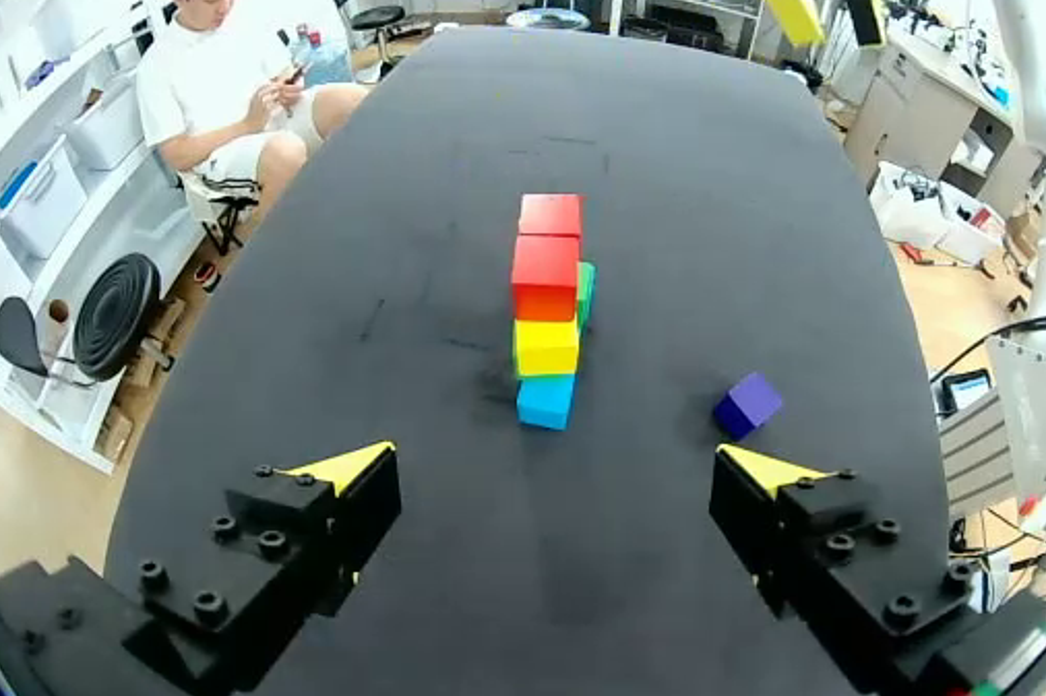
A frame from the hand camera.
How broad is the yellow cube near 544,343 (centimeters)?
3 centimeters.
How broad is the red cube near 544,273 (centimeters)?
3 centimeters.
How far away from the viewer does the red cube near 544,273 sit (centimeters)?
20 centimeters.
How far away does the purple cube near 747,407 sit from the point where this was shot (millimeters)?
254 millimeters.
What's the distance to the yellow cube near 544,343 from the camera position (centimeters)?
21 centimeters.
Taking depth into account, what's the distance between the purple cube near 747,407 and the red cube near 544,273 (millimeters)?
161 millimeters.
